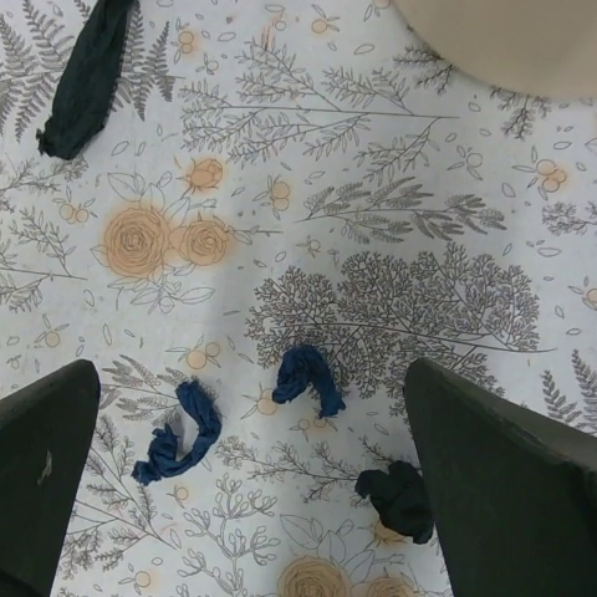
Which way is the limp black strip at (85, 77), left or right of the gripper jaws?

Left.

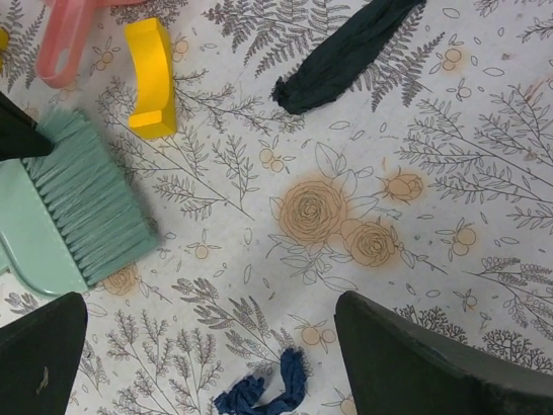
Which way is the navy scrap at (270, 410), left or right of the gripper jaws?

Right.

